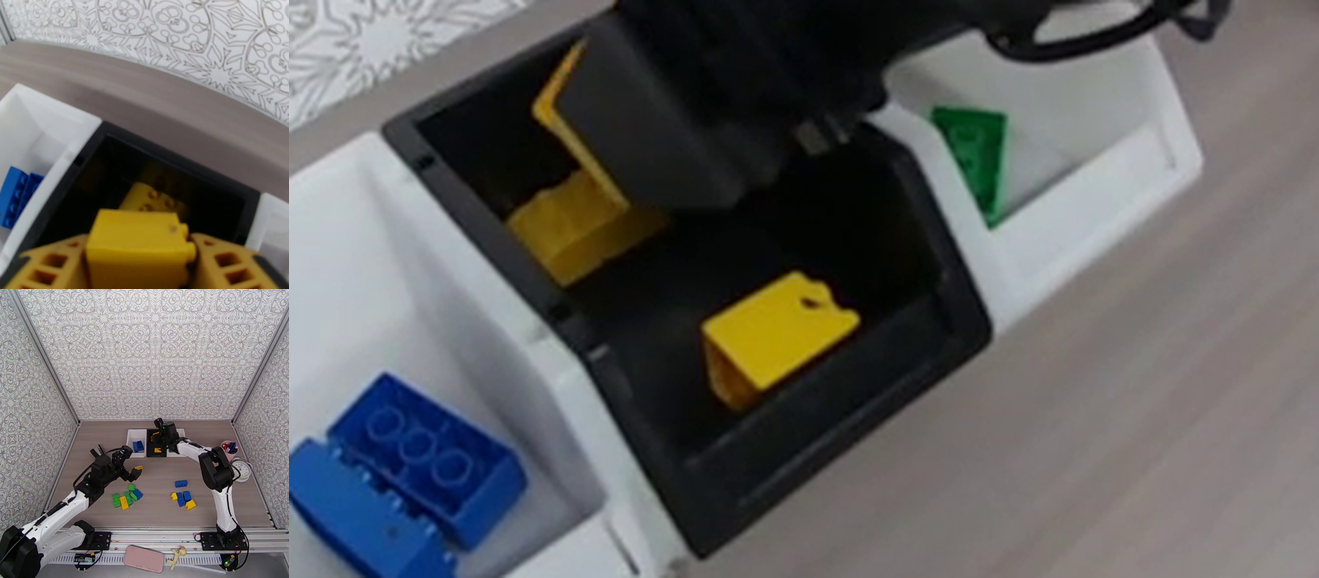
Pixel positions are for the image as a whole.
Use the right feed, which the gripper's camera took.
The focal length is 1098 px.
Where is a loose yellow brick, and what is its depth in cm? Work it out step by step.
Position in the image: (780, 332)
Edges: (710, 376), (830, 292)
Apparent size = √((830 − 710)² + (376 − 292)²) = 146 px
Actual size ≈ 4.7 cm
Distance from the camera = focal length × actual size ÷ apparent size = 1098 × 4.7 ÷ 146 = 35.3 cm
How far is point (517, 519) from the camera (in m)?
0.335
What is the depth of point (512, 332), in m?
0.288
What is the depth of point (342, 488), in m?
0.305
